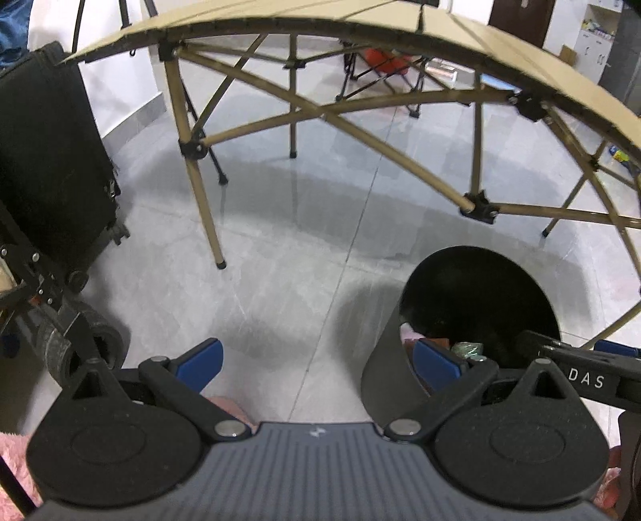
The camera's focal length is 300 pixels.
How much farther off is the spot at pixel column 237, row 156 than the spot at pixel column 257, row 417? Answer: 388 mm
What distance is the spot at pixel column 152, row 419 from the camera at? Answer: 56 mm
Taking depth into account, what's the distance between the spot at pixel column 152, row 419 and the spot at pixel column 462, row 273? Answer: 393 mm
I want to know how far the spot at pixel column 462, row 273 is from the camera. Answer: 372 mm
